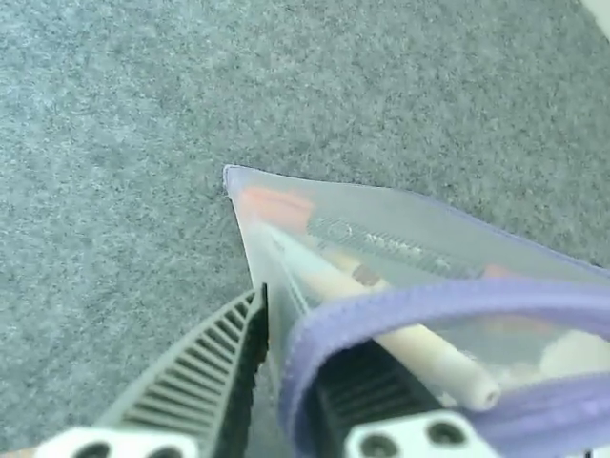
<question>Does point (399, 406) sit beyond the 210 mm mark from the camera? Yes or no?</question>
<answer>no</answer>
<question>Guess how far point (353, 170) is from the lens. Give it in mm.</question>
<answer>around 307 mm</answer>
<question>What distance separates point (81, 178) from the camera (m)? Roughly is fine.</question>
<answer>around 0.26 m</answer>
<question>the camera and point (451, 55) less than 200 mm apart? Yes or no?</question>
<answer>no</answer>
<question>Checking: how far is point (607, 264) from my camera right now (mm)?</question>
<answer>around 369 mm</answer>
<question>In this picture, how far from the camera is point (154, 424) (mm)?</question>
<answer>around 80 mm</answer>
